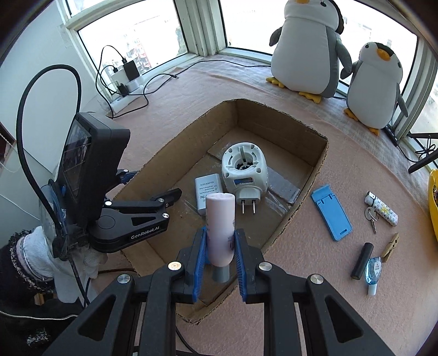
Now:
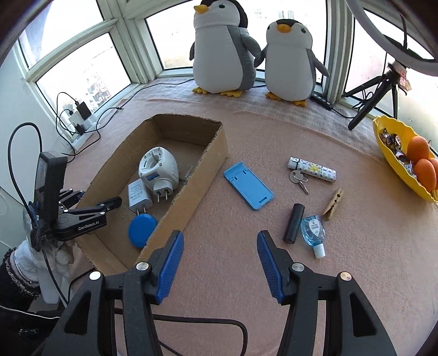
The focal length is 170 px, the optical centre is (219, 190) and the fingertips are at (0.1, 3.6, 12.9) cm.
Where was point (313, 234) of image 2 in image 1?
[374, 274]
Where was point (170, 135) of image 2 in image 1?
[251, 126]
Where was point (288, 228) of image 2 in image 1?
[358, 265]
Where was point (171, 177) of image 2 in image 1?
[263, 186]
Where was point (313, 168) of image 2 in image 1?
[384, 209]
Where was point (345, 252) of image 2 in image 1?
[386, 292]
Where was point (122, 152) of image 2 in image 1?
[192, 132]
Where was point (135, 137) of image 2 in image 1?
[211, 119]
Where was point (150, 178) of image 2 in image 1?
[238, 182]
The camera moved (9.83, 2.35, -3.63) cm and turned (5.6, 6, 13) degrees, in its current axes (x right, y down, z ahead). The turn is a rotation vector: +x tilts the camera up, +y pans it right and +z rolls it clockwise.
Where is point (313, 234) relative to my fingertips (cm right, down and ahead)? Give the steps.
Match in image 1: (374, 274)
Lens distortion: too large to triangulate
Depth ≈ 17.8 cm
Right of the camera ≈ 11.3 cm
Down from the camera ≈ 5.3 cm
Offset = (right, down, depth) − fingertips = (11.3, 5.3, 17.8) − (0.1, 3.6, 12.9) = (11.2, 1.7, 4.9) cm
Between the fingers? no
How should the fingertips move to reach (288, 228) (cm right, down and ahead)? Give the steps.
Match in image 1: (358, 265)
Lens distortion: too large to triangulate
Depth ≈ 19.2 cm
Right of the camera ≈ 8.5 cm
Down from the camera ≈ 4.7 cm
Offset = (right, down, depth) − fingertips = (8.5, 4.7, 19.2) − (0.1, 3.6, 12.9) = (8.4, 1.1, 6.3) cm
Between the fingers? no
